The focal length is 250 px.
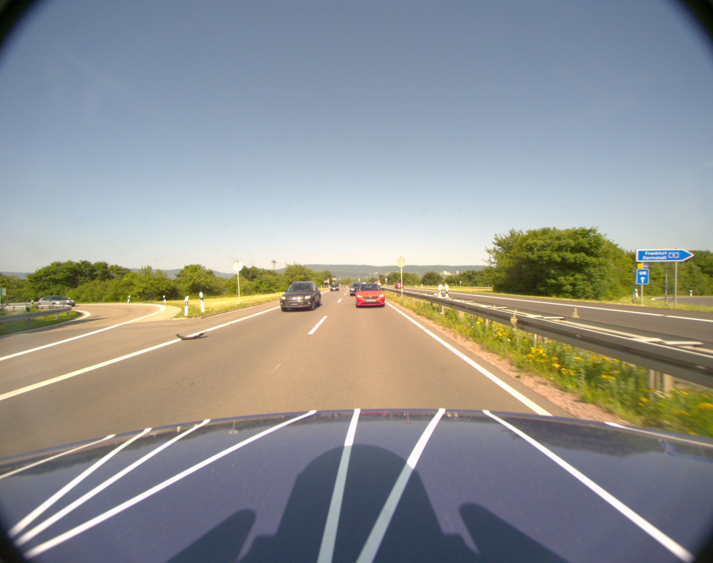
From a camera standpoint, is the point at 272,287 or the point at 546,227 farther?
the point at 272,287

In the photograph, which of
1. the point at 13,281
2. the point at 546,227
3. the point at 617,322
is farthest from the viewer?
the point at 13,281

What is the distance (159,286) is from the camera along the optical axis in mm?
46404

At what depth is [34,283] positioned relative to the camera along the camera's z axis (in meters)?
53.1

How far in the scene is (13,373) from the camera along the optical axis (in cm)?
537

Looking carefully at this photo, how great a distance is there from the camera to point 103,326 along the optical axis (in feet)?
41.4

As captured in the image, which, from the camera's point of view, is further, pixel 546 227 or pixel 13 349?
pixel 546 227

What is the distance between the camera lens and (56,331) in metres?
12.2

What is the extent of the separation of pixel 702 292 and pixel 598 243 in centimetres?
4673

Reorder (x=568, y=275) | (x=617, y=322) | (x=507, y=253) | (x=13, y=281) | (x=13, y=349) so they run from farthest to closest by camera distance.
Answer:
(x=13, y=281) > (x=507, y=253) > (x=568, y=275) > (x=617, y=322) > (x=13, y=349)

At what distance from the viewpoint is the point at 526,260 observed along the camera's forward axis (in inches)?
1122

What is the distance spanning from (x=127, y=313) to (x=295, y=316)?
1741 cm

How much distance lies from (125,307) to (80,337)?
24465 millimetres

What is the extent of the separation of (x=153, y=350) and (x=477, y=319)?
879cm

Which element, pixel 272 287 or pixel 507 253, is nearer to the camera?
pixel 507 253

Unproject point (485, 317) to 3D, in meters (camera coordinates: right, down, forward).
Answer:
(3.25, 0.85, 6.39)

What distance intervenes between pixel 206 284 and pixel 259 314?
2097 inches

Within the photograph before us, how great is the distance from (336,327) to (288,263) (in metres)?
63.9

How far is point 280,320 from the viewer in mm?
11335

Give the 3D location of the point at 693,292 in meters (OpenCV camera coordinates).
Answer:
(58.95, 1.45, 43.97)

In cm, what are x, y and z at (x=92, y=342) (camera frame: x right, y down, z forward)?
(-884, 193, 835)

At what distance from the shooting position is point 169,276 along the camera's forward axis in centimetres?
4701

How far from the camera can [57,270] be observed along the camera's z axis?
53.7m
